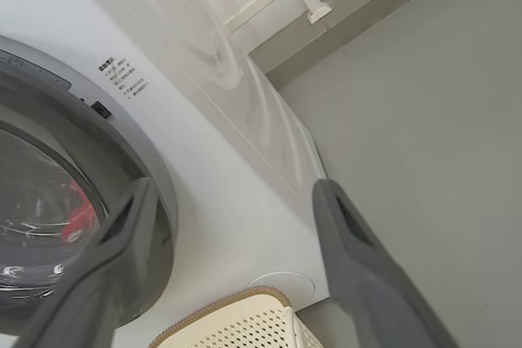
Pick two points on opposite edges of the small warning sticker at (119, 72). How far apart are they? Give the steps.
Actual size ≈ 4.5 cm
Endpoints: (107, 59), (138, 93)
Size in the image = √((138 - 107)² + (93 - 59)²) = 46 px
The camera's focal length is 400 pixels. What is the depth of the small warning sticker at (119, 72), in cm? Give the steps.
Depth = focal length × actual size / size in the image = 400 × 4.5 / 46 = 39.1 cm
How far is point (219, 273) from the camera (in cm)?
55.1
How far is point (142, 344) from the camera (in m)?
0.65
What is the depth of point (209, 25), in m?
0.64
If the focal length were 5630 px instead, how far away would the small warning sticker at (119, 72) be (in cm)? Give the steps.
Depth = focal length × actual size / size in the image = 5630 × 4.5 / 46 = 550.8 cm
